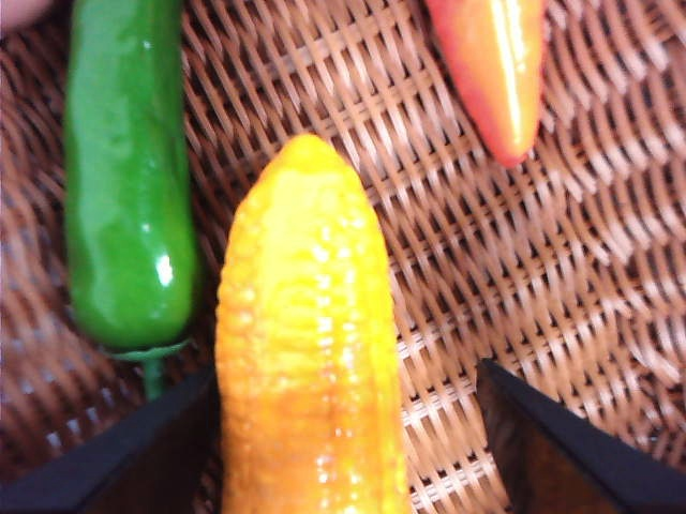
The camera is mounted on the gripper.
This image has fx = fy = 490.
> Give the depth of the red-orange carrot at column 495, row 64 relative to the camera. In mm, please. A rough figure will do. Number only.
124
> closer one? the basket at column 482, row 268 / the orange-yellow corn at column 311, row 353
orange-yellow corn
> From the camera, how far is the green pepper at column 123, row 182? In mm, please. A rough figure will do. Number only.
113
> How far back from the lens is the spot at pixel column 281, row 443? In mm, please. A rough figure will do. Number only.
94
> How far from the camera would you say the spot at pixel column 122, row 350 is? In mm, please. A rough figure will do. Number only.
119
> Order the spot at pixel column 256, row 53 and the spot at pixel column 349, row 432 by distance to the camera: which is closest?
spot at pixel column 349, row 432
